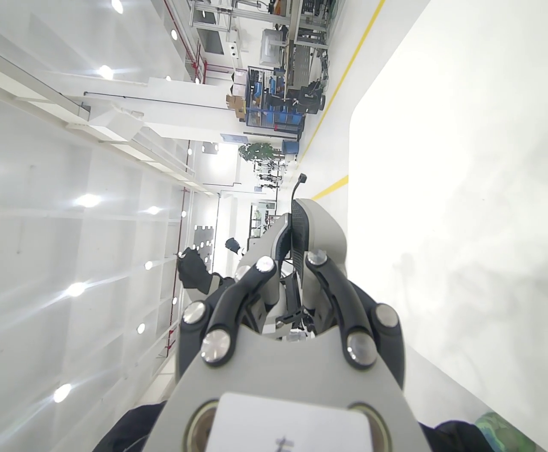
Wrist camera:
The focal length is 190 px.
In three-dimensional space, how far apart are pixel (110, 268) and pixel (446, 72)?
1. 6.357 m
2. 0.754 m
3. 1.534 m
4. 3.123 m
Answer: 1. 6.357 m
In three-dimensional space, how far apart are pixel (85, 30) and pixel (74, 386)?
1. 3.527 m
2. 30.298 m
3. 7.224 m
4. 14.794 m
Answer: 3. 7.224 m
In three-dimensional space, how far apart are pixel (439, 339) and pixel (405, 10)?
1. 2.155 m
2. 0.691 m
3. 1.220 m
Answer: 1. 2.155 m
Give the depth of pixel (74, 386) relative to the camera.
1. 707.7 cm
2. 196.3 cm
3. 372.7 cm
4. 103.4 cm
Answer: 3. 372.7 cm
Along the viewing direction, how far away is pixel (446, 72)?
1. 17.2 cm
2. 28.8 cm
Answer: 2. 28.8 cm
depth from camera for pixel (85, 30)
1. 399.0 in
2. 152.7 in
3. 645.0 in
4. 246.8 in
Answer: 2. 152.7 in
